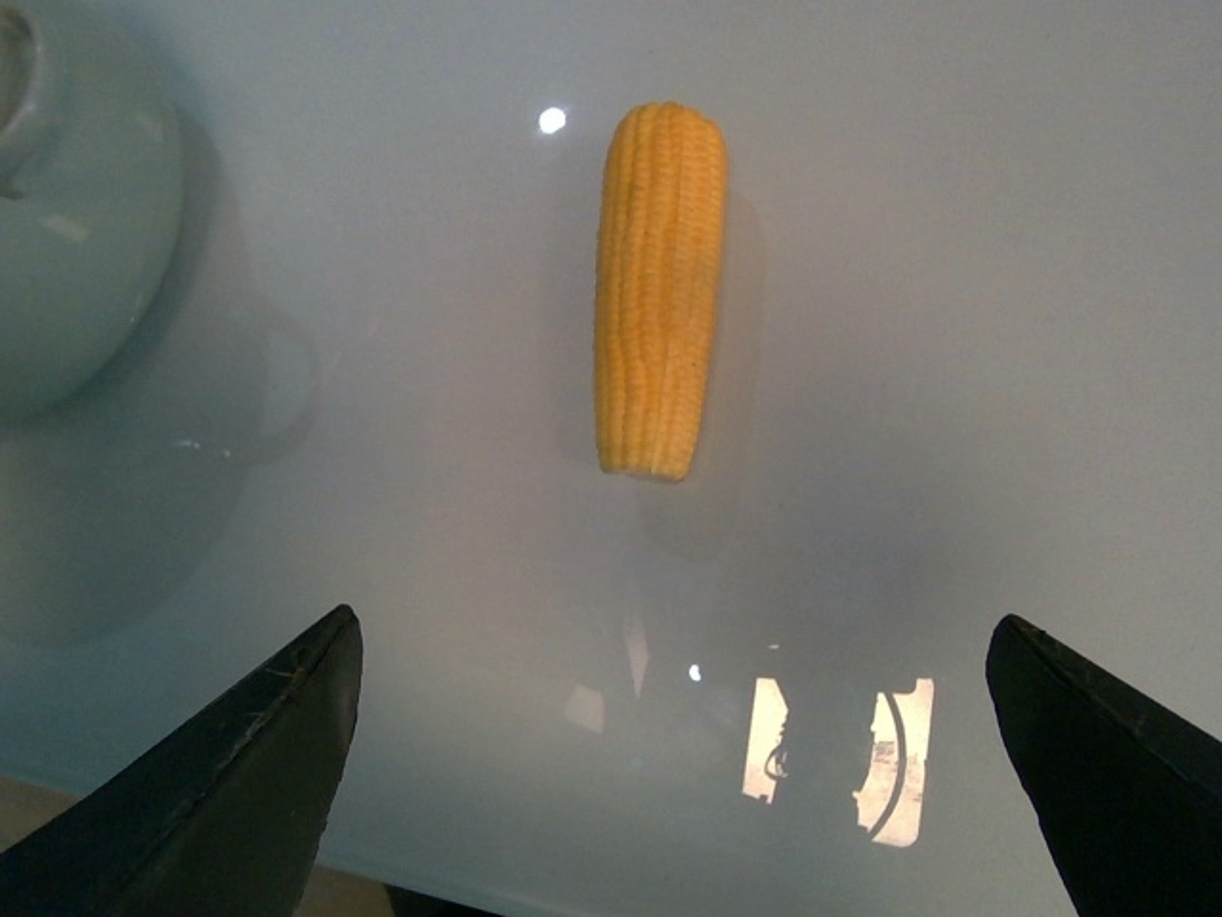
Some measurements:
Prompt: Checking: how far is the corn located at (663, 180) from my camera right now, in inches? Just the number.
Response: 10.8

Prompt: Let's figure out how wide the corn located at (663, 180) is. In inches, please. Just the number.
Response: 1.8

Prompt: How long is the corn located at (663, 180) in reality, in inches? Just the number.
Response: 5.4

